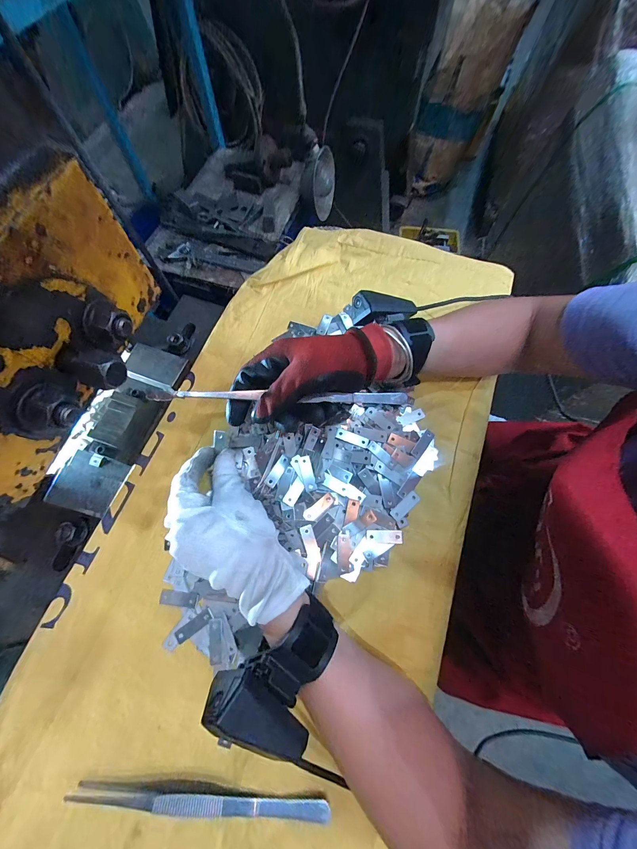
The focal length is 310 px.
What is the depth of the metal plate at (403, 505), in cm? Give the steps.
Opposite edges: (417, 494), (393, 519)
True size across the line of sight ≈ 3.5 cm
Apparent size = √((417 - 393)² + (519 - 494)²) = 35 px
Distance from the camera = focal length · true size / apparent size = 310 · 3.5 / 35 = 31.0 cm
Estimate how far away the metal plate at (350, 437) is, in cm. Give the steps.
Opposite edges: (336, 432), (369, 445)
True size across the line of sight ≈ 3.8 cm
Apparent size = √((369 - 336)² + (445 - 432)²) = 35 px
Distance from the camera = focal length · true size / apparent size = 310 · 3.8 / 35 = 33.7 cm
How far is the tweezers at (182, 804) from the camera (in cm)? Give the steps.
Opposite edges: (67, 794), (329, 804)
True size across the line of sight ≈ 19.4 cm
Apparent size = √((329 - 67)² + (804 - 794)²) = 262 px
Distance from the camera = focal length · true size / apparent size = 310 · 19.4 / 262 = 23.0 cm
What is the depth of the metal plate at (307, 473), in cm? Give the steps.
Opposite edges: (303, 456), (311, 491)
True size across the line of sight ≈ 3.7 cm
Apparent size = √((311 - 303)² + (491 - 456)²) = 36 px
Distance from the camera = focal length · true size / apparent size = 310 · 3.7 / 36 = 31.9 cm
